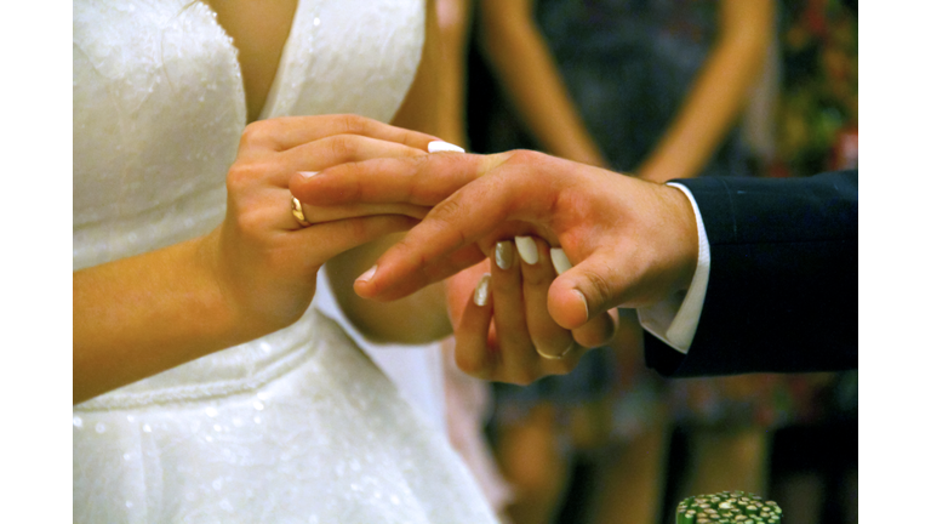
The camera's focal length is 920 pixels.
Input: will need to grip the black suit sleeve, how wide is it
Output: Somewhere near 13.4 centimeters.
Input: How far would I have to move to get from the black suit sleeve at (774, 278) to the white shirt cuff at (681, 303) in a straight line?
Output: About 5.6 centimeters apart.
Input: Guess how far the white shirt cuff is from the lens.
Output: Approximately 55.1 centimeters.
